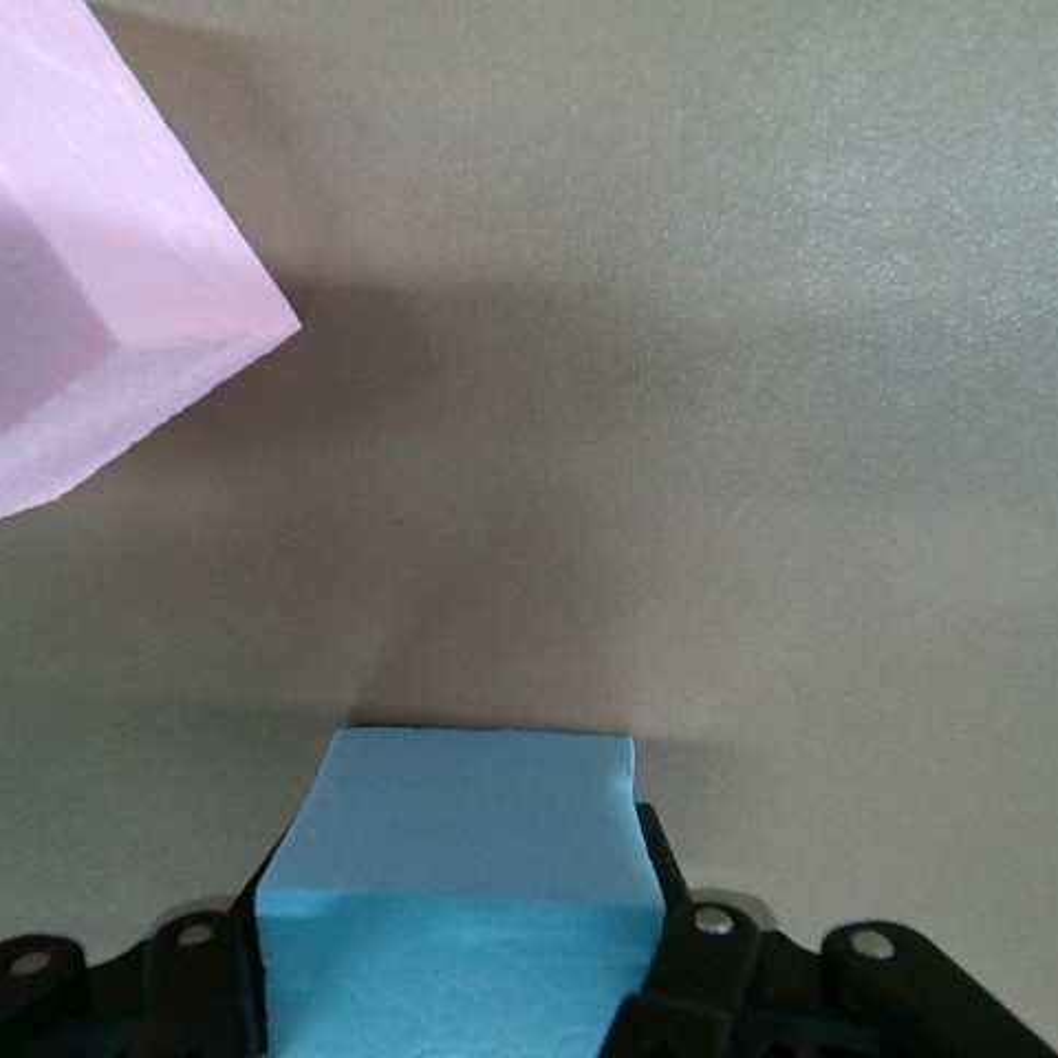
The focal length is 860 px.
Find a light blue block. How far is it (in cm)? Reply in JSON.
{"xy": [461, 904], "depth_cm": 11.5}
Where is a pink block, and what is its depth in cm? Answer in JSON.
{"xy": [45, 285], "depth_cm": 9.2}
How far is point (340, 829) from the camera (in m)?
0.132
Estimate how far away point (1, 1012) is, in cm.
9.6
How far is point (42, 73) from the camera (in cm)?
11.2
